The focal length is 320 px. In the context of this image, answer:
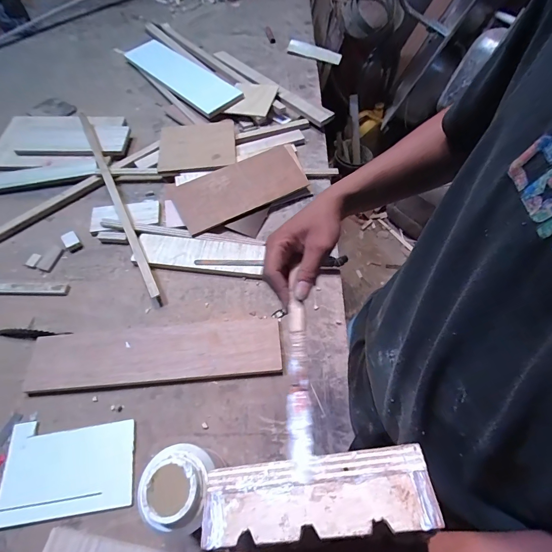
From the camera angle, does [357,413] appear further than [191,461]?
Yes

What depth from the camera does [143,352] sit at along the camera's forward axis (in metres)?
0.601

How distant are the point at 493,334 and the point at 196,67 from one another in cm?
132.2

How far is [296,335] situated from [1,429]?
58.8cm

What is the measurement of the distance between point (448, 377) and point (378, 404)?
0.115 m

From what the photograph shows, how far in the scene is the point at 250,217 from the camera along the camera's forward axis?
77.0 centimetres

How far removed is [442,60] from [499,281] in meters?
1.725

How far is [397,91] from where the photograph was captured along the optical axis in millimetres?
1893

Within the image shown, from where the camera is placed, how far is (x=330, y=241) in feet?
1.108

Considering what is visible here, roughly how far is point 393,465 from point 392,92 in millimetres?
2104

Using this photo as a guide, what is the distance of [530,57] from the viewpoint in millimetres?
225

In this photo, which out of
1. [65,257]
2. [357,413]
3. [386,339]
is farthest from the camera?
[65,257]

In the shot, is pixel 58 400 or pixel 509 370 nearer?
pixel 509 370

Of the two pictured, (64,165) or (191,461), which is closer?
(191,461)

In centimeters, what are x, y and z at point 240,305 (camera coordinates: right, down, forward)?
(-7.4, 6.1, 66.7)

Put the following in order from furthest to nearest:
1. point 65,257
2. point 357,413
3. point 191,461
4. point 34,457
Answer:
point 65,257 > point 34,457 > point 357,413 > point 191,461

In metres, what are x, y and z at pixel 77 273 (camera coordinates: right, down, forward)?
(-0.442, -0.006, 0.718)

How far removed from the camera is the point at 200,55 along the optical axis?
4.118 ft

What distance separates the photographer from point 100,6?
5.216ft

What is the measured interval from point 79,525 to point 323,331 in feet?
1.619

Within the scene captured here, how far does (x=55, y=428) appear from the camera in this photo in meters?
0.552

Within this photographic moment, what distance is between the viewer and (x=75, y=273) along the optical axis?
0.717 metres

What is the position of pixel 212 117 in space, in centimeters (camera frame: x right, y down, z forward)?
(-18.7, -46.7, 94.9)
